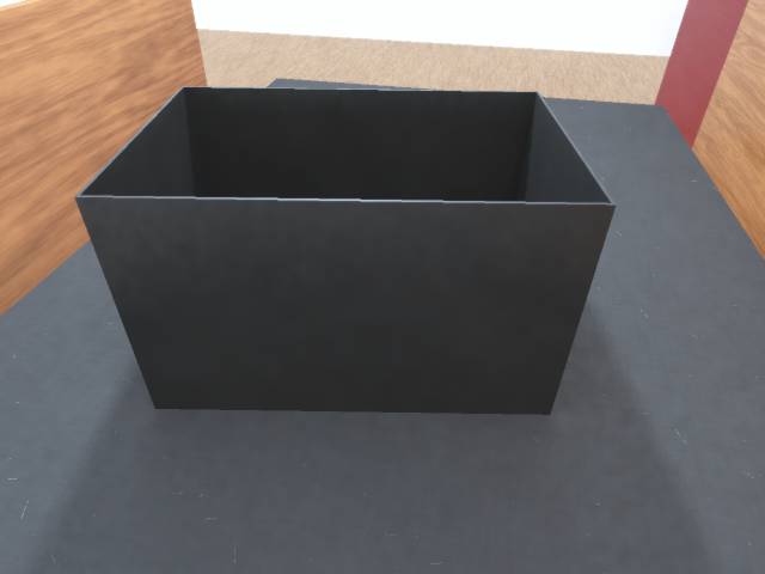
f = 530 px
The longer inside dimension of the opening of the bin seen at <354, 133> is 31.4 cm.
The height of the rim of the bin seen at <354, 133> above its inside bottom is 18.8 cm.
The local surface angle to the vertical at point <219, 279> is 0°.
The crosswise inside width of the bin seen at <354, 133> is 20.2 cm.
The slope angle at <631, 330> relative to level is 0°.
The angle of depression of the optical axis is 38°.
